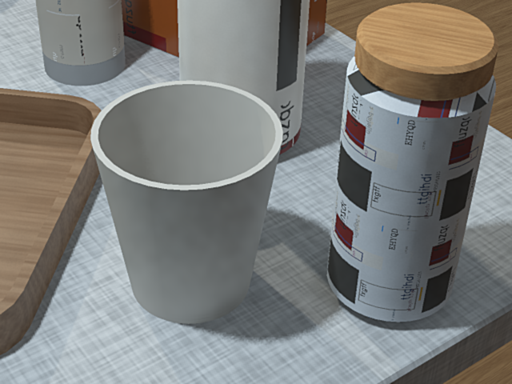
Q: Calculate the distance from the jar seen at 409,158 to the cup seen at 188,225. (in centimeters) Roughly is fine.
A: 9
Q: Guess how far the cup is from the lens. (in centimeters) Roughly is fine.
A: 38
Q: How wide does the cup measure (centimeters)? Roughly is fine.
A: 7
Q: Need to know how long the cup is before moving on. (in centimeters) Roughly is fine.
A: 11
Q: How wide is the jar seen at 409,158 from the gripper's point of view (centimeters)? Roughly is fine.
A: 6
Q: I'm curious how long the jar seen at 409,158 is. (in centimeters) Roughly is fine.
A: 14
